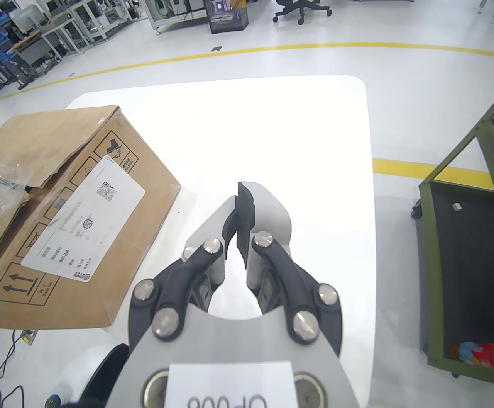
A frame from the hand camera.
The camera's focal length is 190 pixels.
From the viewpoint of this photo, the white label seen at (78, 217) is 0.188 m away.
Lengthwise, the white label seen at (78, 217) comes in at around 0.131 m.
